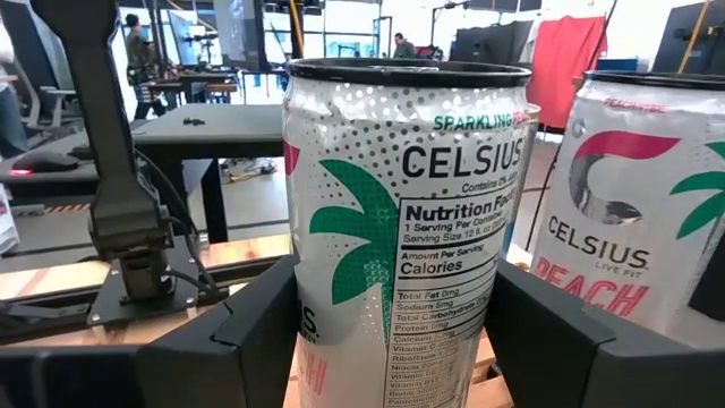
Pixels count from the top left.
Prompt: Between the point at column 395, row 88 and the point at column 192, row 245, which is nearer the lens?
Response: The point at column 395, row 88

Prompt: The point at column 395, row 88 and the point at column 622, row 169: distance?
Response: 0.098 meters

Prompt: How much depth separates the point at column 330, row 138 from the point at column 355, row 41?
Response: 4.916 meters

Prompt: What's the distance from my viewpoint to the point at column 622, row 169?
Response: 0.120 meters

